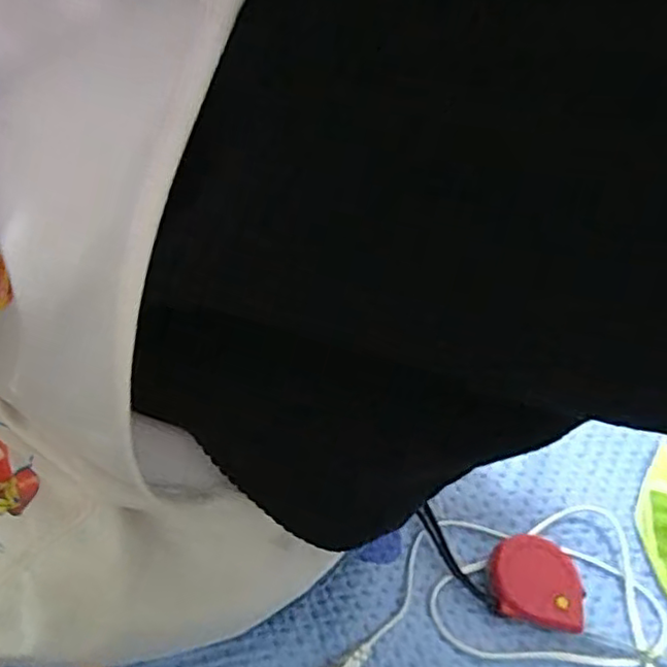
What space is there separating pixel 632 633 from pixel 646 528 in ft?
0.271

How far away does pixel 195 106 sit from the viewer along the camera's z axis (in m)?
0.144

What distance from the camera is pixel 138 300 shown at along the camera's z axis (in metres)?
0.169

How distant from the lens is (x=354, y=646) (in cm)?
41.9

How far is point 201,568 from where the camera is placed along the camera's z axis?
1.037 feet

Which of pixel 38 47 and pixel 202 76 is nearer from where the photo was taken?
pixel 202 76

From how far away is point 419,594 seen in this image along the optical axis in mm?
473

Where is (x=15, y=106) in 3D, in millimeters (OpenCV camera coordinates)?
(-105, -75, 178)

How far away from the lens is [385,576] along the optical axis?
469 millimetres

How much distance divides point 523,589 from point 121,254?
1.362 ft

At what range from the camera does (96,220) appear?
0.529ft

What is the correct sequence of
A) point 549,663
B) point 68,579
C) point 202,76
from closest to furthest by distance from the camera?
point 202,76, point 68,579, point 549,663

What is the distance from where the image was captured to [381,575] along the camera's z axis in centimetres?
46.9

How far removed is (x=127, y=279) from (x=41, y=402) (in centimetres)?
7.8

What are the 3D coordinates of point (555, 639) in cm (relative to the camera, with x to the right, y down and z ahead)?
(14.4, 21.3, 47.7)

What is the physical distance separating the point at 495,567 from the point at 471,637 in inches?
2.05

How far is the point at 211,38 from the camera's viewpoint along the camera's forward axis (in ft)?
0.455

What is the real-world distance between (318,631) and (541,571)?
0.555ft

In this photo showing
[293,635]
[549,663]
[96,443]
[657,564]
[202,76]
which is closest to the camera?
[202,76]

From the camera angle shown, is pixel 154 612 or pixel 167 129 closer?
pixel 167 129

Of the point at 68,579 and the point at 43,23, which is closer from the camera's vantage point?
the point at 43,23

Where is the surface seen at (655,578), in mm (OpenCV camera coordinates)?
(226, 182, 526)

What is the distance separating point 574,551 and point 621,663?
0.078 meters
